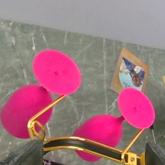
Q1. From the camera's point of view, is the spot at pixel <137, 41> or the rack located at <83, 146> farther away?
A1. the spot at pixel <137, 41>

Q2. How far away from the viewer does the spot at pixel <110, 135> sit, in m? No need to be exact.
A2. 0.47 meters

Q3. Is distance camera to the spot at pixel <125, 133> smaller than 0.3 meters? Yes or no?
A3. no

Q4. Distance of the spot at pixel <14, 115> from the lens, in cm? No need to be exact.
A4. 44 centimeters

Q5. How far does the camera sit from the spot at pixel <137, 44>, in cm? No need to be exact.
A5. 104 centimeters

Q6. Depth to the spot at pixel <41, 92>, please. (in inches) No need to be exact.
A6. 16 inches

